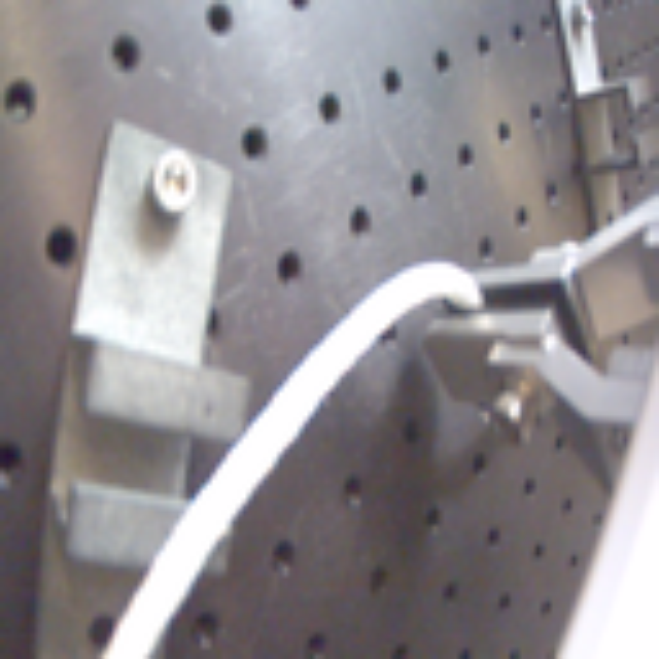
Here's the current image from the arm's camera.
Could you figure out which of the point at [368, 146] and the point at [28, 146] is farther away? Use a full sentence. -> From the camera's viewpoint, the farther of the point at [368, 146] and the point at [28, 146] is the point at [368, 146].
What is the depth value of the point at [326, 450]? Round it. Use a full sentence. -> From where the picture was taken, the point at [326, 450] is about 14 centimeters away.
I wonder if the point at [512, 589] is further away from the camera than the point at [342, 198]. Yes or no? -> Yes.
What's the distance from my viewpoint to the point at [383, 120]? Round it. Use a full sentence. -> The z-distance from the camera to the point at [383, 120] is 15 centimeters.
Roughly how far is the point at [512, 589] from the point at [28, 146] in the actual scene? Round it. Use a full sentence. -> A string stretched from the point at [512, 589] to the point at [28, 146] would measure 19 centimeters.
